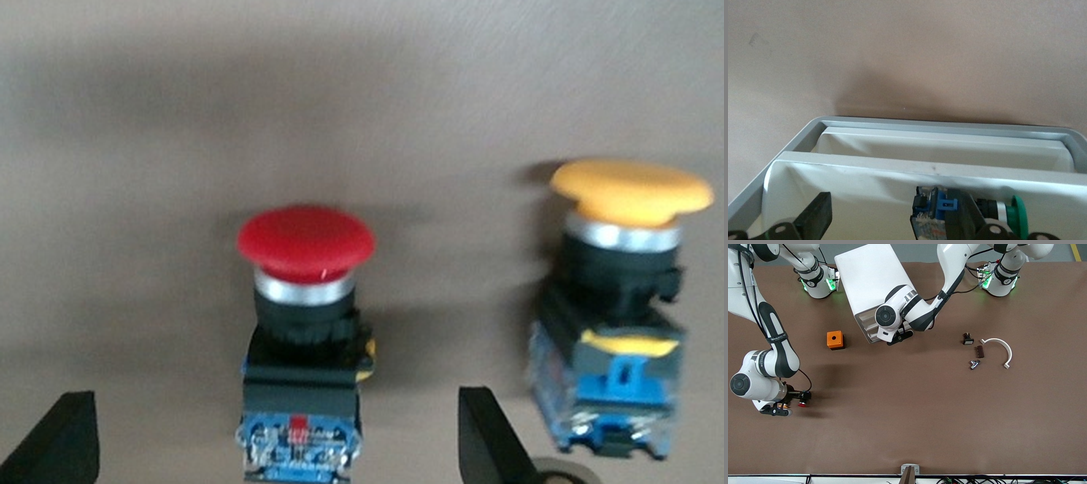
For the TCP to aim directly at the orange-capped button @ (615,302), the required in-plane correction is 0.09 m right and 0.03 m up.
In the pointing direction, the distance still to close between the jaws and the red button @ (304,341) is 0.01 m.
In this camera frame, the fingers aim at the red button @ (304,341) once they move up.
